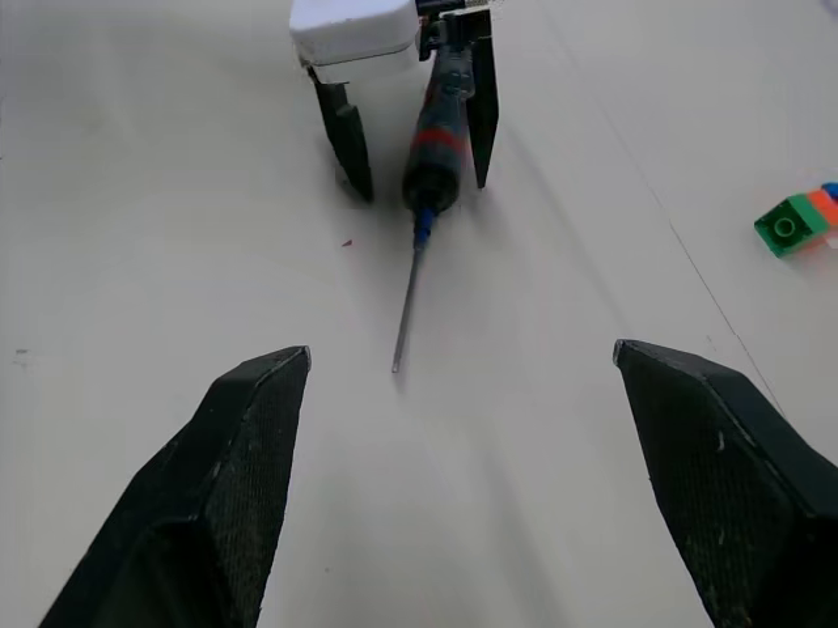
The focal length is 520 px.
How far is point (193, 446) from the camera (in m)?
0.064
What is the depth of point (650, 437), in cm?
8.8
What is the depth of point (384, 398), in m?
0.248
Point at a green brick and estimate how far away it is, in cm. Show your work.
Location: (792, 223)
Endpoints: (777, 205), (804, 244)
Size in pixels = sqrt((804 - 777)^2 + (244 - 205)^2) = 47 px
True size: about 3.2 cm
Distance from the camera = focal length * true size / size in pixels = 520 * 3.2 / 47 = 35.4 cm
